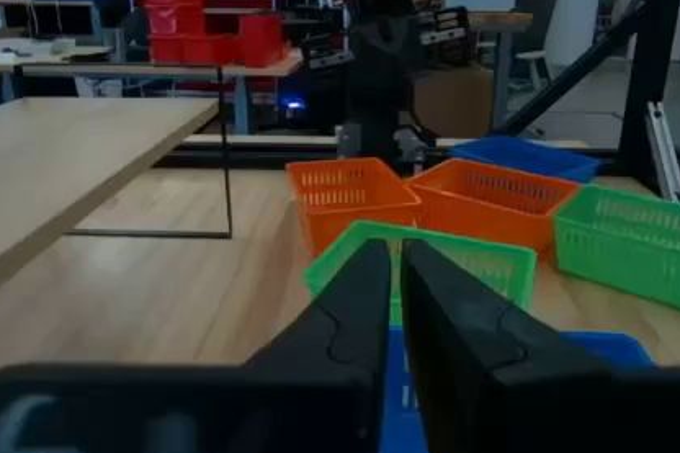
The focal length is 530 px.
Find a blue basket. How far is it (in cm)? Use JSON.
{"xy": [510, 152], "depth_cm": 72.5}
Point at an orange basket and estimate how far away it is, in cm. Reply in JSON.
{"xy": [352, 188], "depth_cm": 64.4}
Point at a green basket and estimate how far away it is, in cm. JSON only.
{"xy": [667, 251], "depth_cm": 44.2}
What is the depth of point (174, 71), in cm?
220.5
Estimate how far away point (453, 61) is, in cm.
61.8
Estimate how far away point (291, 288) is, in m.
0.477
